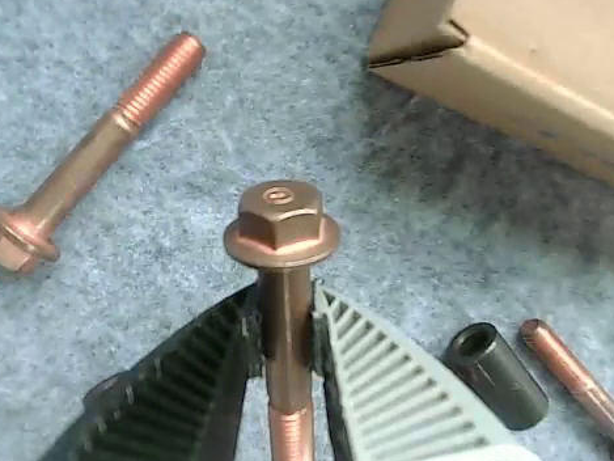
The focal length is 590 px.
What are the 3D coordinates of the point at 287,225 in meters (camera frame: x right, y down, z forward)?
(-0.003, -0.001, 0.101)

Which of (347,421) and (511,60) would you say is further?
(511,60)

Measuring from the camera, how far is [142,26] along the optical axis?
155 mm

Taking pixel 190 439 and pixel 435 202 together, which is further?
pixel 435 202

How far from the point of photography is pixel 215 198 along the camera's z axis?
16.8 centimetres

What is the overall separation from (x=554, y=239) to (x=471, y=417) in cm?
12.7

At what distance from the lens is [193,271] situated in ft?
0.560

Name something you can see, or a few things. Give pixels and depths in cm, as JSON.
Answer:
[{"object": "copper bolt", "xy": [282, 228], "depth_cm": 10.1}, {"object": "partly hidden bolt", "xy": [593, 404], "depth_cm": 20.3}, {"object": "sleeve", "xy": [495, 375], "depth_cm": 18.3}]

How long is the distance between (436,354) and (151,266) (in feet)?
0.315

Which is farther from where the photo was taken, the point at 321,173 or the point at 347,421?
the point at 321,173

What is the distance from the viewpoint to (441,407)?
89 mm

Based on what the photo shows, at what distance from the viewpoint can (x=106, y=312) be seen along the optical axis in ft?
0.548

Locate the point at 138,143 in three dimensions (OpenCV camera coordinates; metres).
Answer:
(-0.046, -0.024, 0.160)

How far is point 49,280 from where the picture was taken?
0.162 meters

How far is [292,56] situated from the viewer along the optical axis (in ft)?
0.545

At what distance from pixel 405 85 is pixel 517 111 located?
35 millimetres

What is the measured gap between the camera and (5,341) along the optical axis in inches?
6.37

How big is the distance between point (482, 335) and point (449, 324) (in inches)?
0.42
